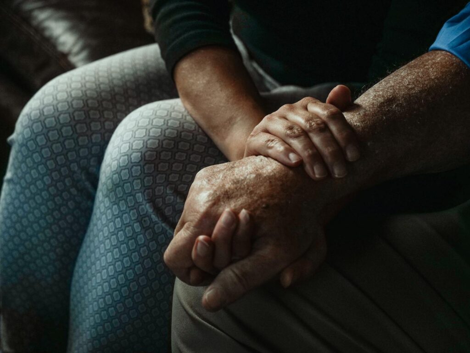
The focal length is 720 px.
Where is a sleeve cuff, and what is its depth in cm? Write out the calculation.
Position in the image: (194, 44)
Edge pixels: (164, 58), (229, 35)
Apparent size = √((229 − 164)² + (58 − 35)²) = 69 px
True size ≈ 7.5 cm
Depth = focal length × true size ÷ apparent size = 720 × 7.5 ÷ 69 = 78.3 cm
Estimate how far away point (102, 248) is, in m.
0.747
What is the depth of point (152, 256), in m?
0.740
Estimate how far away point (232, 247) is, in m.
0.579
